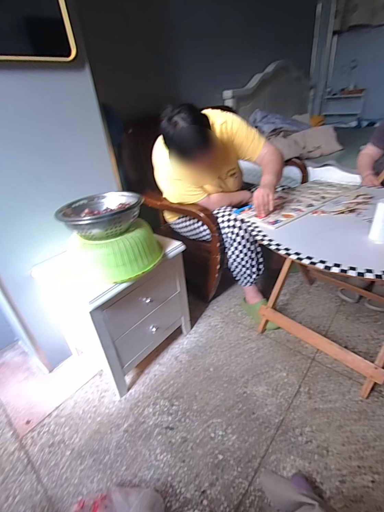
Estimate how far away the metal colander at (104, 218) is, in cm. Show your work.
Endpoints: (55, 218), (142, 201)
True size ~ 30.9 cm
Apparent size = sqrt((142 - 55)**2 + (218 - 201)**2) = 89 px
Focal length ~ 270 px
Distance = focal length * true size / apparent size = 270 * 30.9 / 89 = 93.7 cm
